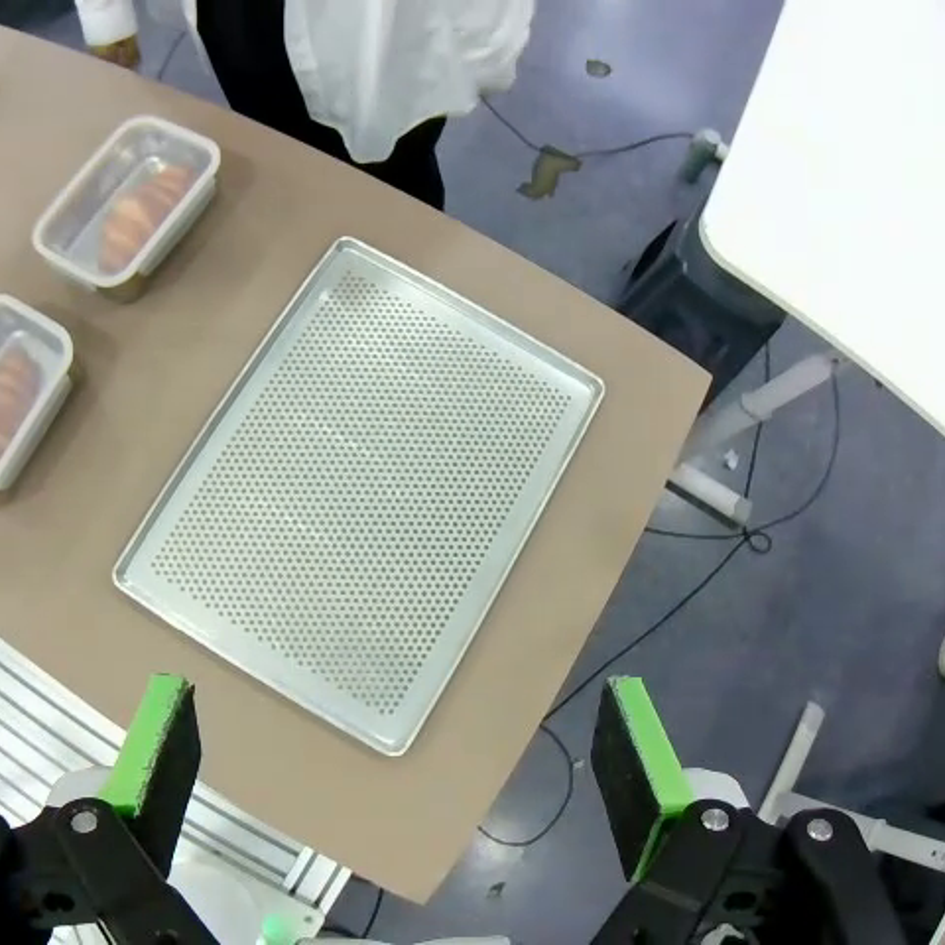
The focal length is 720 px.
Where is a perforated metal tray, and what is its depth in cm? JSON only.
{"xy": [333, 536], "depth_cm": 64.1}
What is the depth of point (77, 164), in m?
0.705
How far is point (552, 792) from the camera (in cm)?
148.0
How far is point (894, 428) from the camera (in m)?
1.680
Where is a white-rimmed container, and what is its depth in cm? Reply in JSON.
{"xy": [150, 146], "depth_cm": 67.9}
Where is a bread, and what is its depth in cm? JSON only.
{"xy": [136, 211], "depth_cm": 68.9}
